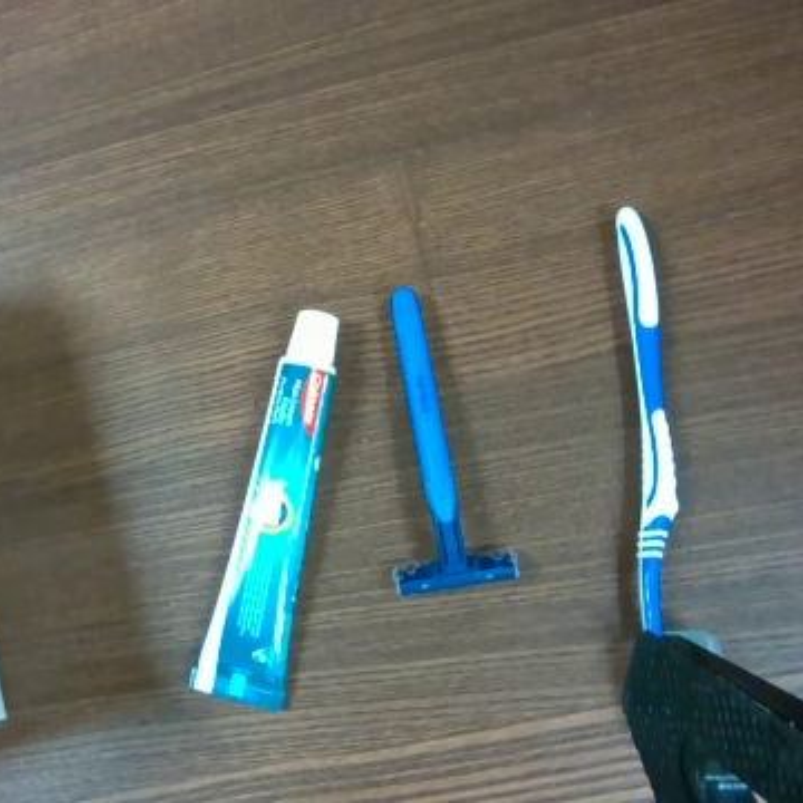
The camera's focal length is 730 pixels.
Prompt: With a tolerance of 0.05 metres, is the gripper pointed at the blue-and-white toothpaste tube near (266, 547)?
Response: No

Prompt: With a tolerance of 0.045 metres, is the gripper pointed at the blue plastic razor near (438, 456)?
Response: No

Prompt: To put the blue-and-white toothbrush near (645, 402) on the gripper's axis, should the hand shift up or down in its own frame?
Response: In the gripper's frame, pointing straight at the blue-and-white toothbrush near (645, 402) requires the gripper to move down.

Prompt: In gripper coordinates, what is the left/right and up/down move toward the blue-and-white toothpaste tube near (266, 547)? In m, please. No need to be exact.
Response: Go 0.01 metres to the left and 0.08 metres down.

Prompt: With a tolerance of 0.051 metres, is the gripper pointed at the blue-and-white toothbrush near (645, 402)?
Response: No

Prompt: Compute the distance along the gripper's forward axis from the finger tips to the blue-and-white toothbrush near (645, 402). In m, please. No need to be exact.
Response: Approximately 0.16 metres.

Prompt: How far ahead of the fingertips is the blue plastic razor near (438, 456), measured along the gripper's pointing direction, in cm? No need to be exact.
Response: 15 centimetres or so.

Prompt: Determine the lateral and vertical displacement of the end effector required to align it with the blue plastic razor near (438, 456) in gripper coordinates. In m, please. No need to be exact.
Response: In the tool frame, pointing the fingers straight at the blue plastic razor near (438, 456) calls for a shift of 0.05 metres to the right and 0.05 metres down.

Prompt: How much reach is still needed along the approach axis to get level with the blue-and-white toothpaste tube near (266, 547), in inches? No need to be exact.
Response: Approx. 6 inches.

